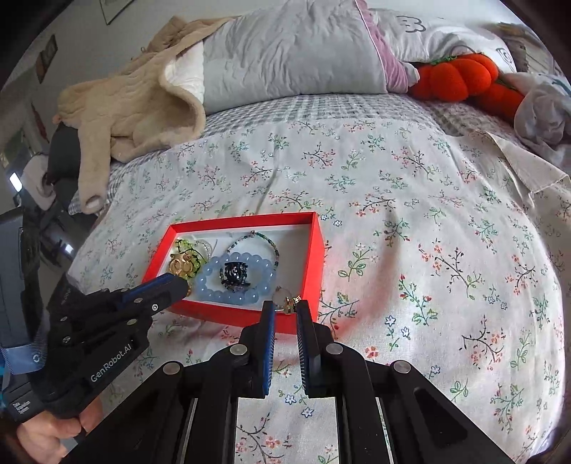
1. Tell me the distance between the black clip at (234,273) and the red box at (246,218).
about 58 millimeters
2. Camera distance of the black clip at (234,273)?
about 176 millimeters
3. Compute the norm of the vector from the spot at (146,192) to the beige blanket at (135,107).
about 547 millimeters
